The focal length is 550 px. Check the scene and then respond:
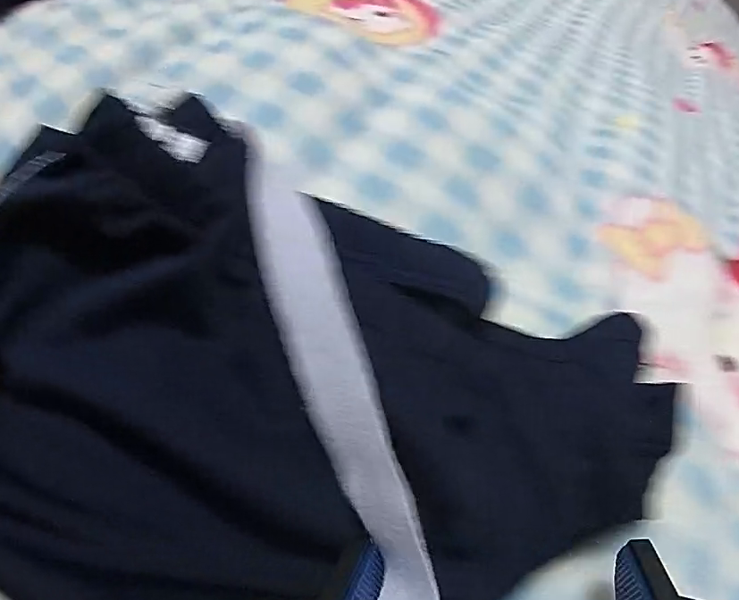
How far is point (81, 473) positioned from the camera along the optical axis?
0.112 metres

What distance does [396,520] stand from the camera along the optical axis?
0.112 metres

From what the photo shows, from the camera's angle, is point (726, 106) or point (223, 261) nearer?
point (223, 261)

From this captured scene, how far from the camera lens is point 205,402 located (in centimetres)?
12.4

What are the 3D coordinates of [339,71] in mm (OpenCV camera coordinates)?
(-19, -108, 245)

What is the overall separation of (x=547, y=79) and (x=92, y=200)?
30.4 centimetres

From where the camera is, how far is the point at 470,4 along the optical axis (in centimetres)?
40.0

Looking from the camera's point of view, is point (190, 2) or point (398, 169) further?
point (190, 2)

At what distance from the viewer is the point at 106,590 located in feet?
0.329

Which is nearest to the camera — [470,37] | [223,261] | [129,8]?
[223,261]

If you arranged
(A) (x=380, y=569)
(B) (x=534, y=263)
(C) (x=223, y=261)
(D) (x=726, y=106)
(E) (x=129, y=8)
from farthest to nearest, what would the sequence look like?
(D) (x=726, y=106) > (E) (x=129, y=8) > (B) (x=534, y=263) > (C) (x=223, y=261) > (A) (x=380, y=569)

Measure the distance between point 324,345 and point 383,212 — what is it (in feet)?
0.277

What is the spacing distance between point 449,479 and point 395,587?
0.088 ft

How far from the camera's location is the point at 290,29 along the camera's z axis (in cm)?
26.0

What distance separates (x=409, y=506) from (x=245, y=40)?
0.235 meters

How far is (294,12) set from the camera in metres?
0.283

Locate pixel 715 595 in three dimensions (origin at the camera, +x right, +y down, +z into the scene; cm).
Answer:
(9.7, 8.3, 11.6)

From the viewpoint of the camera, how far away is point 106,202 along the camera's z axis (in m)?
0.133

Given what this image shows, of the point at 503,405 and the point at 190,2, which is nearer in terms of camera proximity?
the point at 503,405

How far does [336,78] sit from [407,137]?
0.154ft

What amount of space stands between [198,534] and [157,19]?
261mm

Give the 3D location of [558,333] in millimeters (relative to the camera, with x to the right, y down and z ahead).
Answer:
(68, 11, 191)

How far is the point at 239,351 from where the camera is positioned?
132 mm
